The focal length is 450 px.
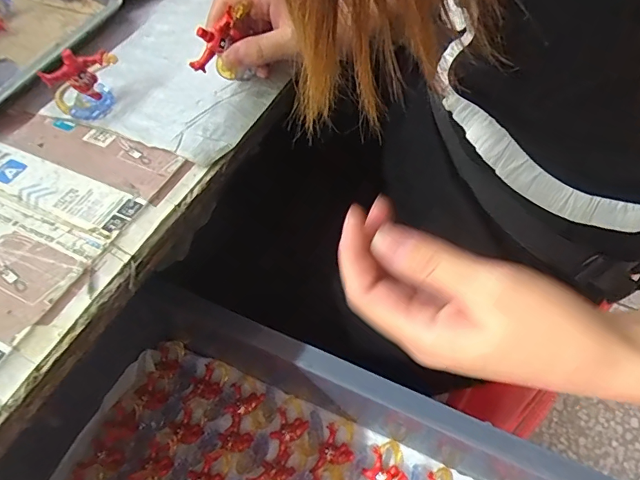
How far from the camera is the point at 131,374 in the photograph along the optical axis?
1.542ft

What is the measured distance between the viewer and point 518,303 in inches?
6.87

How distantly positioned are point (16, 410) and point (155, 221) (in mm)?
129

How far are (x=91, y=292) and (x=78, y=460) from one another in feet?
0.899

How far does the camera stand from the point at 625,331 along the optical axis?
17.9 centimetres

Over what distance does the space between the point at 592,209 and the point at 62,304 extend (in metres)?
0.327

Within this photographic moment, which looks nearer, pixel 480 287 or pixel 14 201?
pixel 480 287

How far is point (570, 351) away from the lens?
17.1 cm

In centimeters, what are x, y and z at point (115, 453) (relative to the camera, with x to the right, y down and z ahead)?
(-20.0, 20.9, 44.1)

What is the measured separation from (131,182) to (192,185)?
0.137 ft

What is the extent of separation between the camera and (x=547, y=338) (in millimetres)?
172

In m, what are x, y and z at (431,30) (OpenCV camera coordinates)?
(0.045, -0.086, 0.183)

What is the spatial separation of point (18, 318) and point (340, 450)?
0.304 metres

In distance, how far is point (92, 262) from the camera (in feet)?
0.911

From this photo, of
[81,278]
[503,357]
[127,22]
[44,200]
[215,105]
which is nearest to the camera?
[503,357]

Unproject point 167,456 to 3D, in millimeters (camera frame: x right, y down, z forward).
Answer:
(-148, 212, 439)

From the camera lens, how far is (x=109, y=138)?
345mm

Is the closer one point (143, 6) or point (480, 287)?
point (480, 287)

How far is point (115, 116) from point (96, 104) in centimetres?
2.2

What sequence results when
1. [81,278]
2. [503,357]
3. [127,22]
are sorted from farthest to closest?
1. [127,22]
2. [81,278]
3. [503,357]

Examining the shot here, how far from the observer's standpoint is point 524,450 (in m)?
0.339

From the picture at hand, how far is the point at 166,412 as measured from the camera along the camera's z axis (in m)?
0.462
